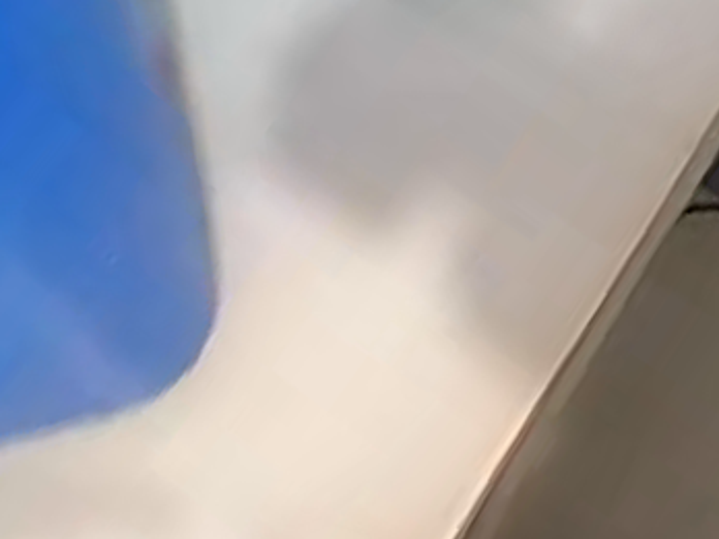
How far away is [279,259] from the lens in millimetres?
575

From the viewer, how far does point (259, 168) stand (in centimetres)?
59.2

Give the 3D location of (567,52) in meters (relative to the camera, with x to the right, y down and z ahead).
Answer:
(0.089, -0.093, 0.588)

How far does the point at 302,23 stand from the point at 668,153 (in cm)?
16.8

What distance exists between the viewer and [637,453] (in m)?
1.45

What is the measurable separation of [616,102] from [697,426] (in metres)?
0.90

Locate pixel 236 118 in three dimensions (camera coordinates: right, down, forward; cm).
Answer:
(-5.3, -6.6, 60.2)

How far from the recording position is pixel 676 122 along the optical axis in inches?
22.18

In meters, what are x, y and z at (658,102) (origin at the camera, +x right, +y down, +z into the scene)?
(0.124, -0.070, 0.571)

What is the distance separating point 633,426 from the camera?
1.44 meters

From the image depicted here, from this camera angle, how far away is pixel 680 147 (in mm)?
561

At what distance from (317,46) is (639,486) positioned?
97.6 cm

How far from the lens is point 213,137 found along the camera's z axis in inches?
23.77

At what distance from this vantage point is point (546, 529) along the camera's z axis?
1.51 meters

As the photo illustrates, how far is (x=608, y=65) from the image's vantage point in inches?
23.01
